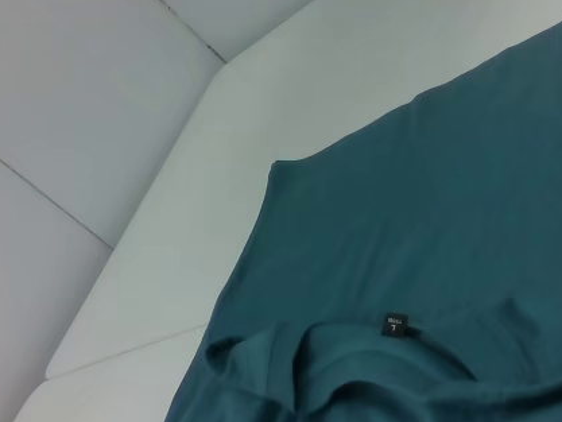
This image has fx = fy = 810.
depth from camera for the point at <220, 233>
No need to be exact.

around 84cm

Estimate the distance between the camera and the shirt @ <516, 246>. No need to be exact.

around 47cm

Who is nearer to the camera, the point at <135, 394> or the point at <254, 77>?

the point at <135, 394>

